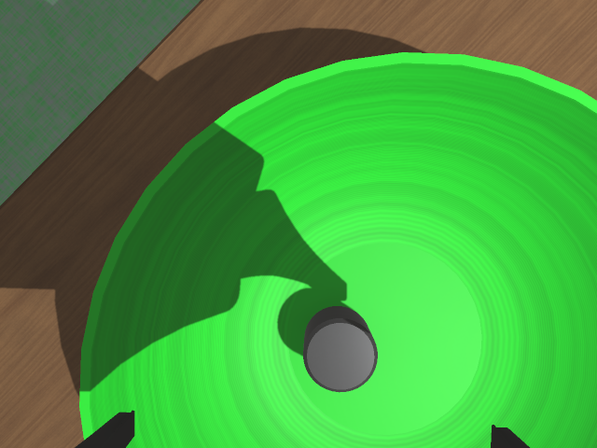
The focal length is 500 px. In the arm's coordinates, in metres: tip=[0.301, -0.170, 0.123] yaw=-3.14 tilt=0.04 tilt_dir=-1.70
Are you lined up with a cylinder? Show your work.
Cylinder: at (339, 349)
Where the gripper would land: (311, 364)
Offset right in the image ≈ 0.010 m
Offset up in the image ≈ 0.006 m
Image right, in the arm's axes = (cos(yaw), sin(yaw)) = (cos(-3.14), sin(-3.14)) = (-1.000, -0.002)
Image up, in the arm's axes = (-sin(yaw), cos(yaw)) = (0.002, -1.000)
Move = offset right * image right + offset up * image up = 0.010 * (-1.000, -0.002) + 0.006 * (0.002, -1.000) = (-0.010, -0.006) m
Target = tip + move = (0.301, -0.170) + (-0.010, -0.006) = (0.291, -0.176) m
Distance to move = sqrt((-0.010)^2 + (-0.006)^2) = 0.012 m
Lined up (within 0.02 m)? 0.012 < 0.02, so yes
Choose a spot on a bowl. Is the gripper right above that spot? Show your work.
Bowl: at (378, 231)
Where the gripper would land: (311, 364)
Offset right in the image ≈ 0.026 m
Offset up in the image ≈ 0.048 m
Image right, in the arm's axes = (cos(yaw), sin(yaw)) = (cos(-3.14), sin(-3.14)) = (-1.000, -0.002)
Image up, in the arm's axes = (-sin(yaw), cos(yaw)) = (0.002, -1.000)
Move = offset right * image right + offset up * image up = 0.026 * (-1.000, -0.002) + 0.048 * (0.002, -1.000) = (-0.026, -0.048) m
Target = tip + move = (0.301, -0.170) + (-0.026, -0.048) = (0.275, -0.218) m
Distance to move = sqrt((-0.026)^2 + (-0.048)^2) = 0.055 m
Lined up (within 0.02 m)? 0.055 >= 0.02, so no
